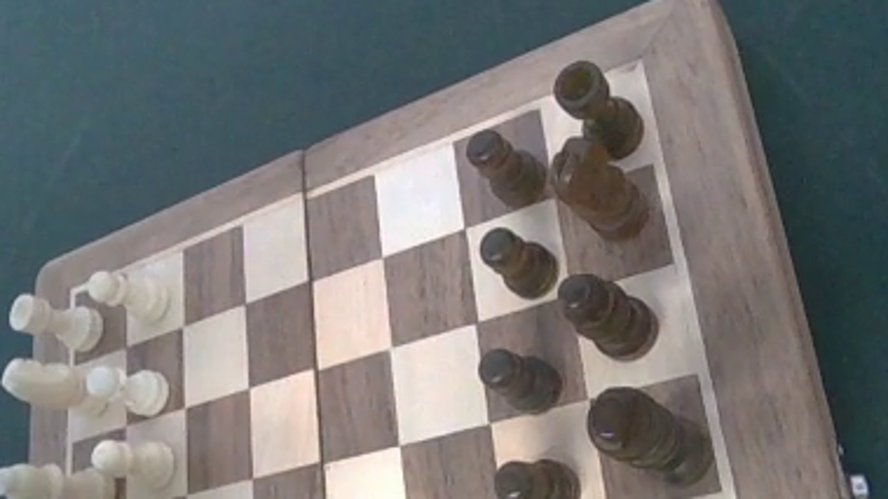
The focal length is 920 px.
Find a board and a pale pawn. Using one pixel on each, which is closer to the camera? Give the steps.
Board: pixel (333, 427), depth ≈ 28.6 cm
Pale pawn: pixel (31, 317), depth ≈ 33.0 cm
Comparison: 28.6 < 33.0
Closer to the camera: board
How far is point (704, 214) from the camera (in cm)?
24.2
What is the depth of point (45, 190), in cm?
43.8
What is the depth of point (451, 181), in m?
0.29
